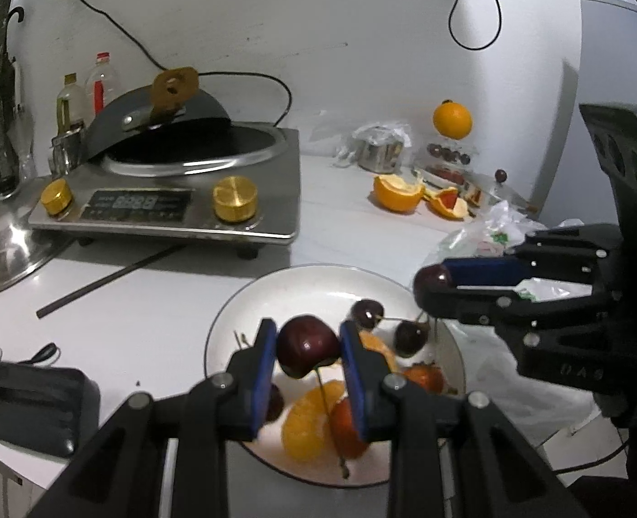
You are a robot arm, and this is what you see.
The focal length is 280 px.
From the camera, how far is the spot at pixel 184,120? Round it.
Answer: About 0.33m
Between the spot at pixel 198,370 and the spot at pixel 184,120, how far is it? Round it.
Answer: About 0.33m
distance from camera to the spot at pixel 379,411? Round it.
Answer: About 0.07m
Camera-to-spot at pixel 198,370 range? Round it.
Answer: About 0.18m
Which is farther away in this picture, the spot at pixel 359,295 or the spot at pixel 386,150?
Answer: The spot at pixel 386,150
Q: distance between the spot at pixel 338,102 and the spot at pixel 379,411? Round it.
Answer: About 0.68m
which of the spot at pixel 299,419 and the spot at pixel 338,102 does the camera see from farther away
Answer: The spot at pixel 338,102
